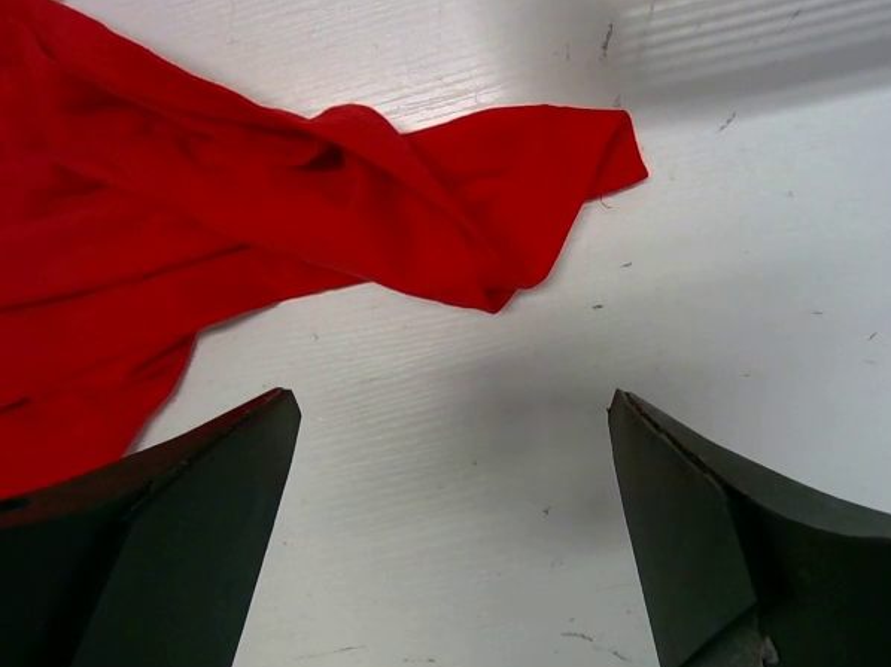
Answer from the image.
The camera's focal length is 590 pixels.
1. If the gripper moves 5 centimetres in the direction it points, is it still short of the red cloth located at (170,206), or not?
yes
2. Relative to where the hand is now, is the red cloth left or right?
left
